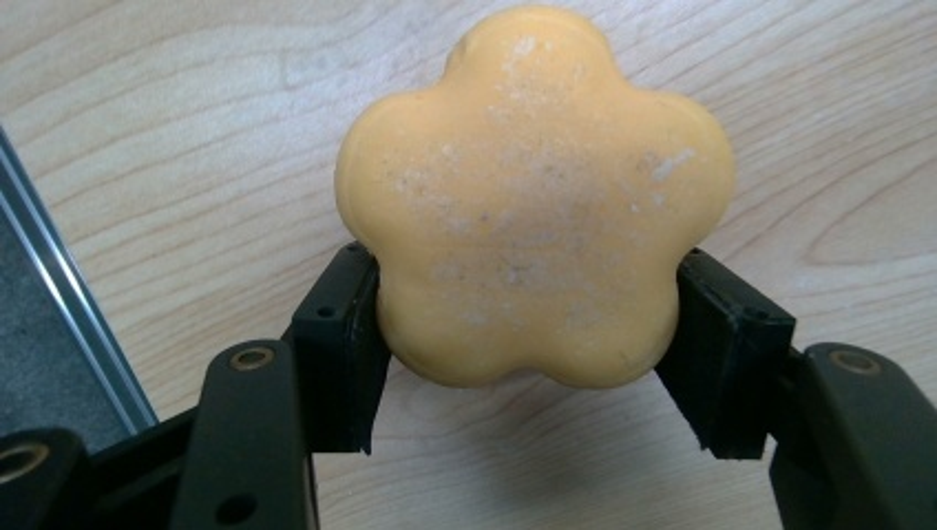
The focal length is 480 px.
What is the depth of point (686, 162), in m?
0.072
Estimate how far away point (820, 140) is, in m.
0.110
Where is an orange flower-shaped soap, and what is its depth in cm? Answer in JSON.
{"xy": [535, 177], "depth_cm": 7.2}
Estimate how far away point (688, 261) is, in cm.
8.6
